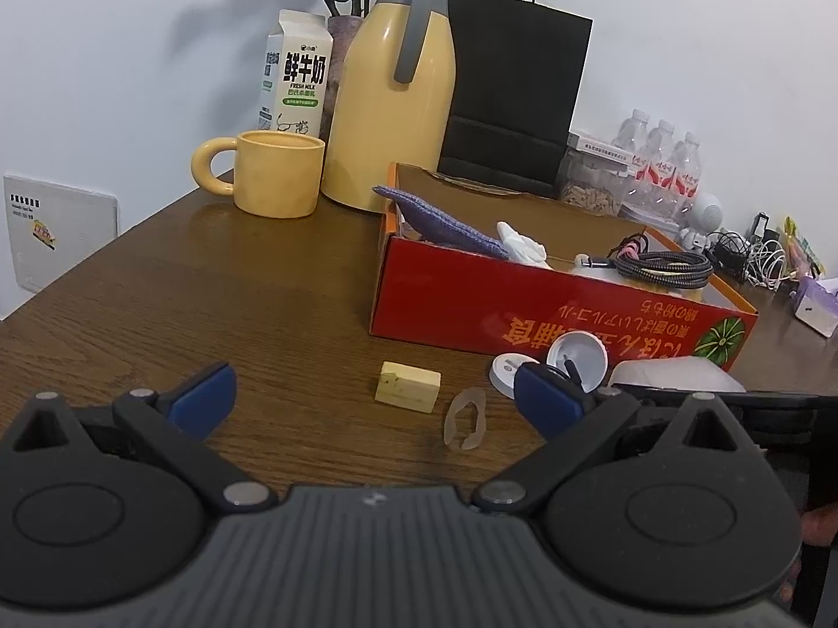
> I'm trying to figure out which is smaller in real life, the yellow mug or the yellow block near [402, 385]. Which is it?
yellow block
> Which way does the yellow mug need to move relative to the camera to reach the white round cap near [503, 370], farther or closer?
closer
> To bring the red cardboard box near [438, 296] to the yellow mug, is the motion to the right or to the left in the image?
left
